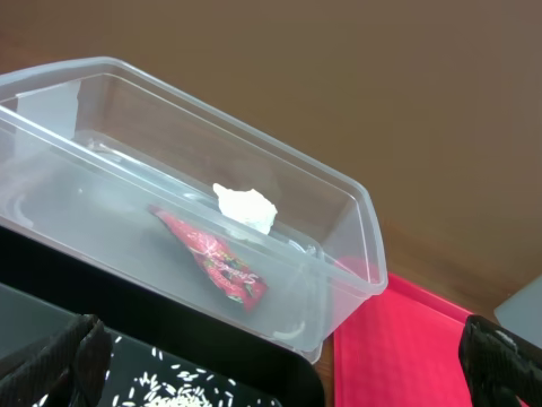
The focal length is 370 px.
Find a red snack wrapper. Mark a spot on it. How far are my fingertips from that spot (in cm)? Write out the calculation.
Where the fingertips would meet: at (282, 334), depth ~ 9.5 cm
Red snack wrapper: at (235, 280), depth ~ 28.0 cm
Forward = object depth - fingertip depth = 28.0 - 9.5 = 18.5 cm
Right of the fingertips ~ -3.8 cm
Down from the fingertips ~ 2.5 cm
Distance = sqrt(forward**2 + right**2 + down**2) = sqrt(18.5**2 + (-3.8)**2 + 2.5**2) = 19.1 cm
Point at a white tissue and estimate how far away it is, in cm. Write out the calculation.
Location: (245, 207)
Edges: (213, 190), (274, 218)
Apparent size = sqrt((274 - 213)**2 + (218 - 190)**2) = 67 px
Real size ~ 6.9 cm
Distance from the camera = focal length * real size / apparent size = 370 * 6.9 / 67 = 38.1 cm
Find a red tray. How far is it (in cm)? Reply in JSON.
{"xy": [399, 371], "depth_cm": 35.1}
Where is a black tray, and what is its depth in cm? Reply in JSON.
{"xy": [32, 286], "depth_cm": 24.5}
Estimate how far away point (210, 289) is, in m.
0.286
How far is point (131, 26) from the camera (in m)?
0.540
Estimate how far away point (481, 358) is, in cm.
8.5
